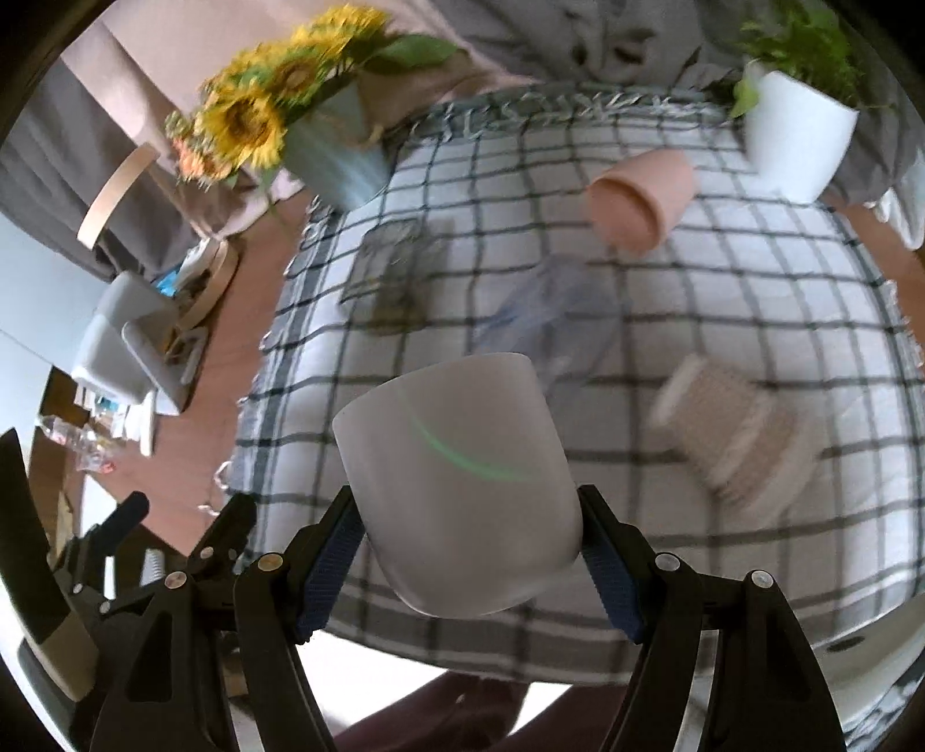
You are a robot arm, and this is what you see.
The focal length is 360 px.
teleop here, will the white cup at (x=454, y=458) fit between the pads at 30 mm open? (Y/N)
N.
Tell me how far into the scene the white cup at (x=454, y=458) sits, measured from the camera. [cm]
About 8.5 cm from the camera.
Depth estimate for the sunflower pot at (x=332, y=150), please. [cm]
It's about 30.9 cm away.
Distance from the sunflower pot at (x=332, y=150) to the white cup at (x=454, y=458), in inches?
They're about 15.7 in apart.
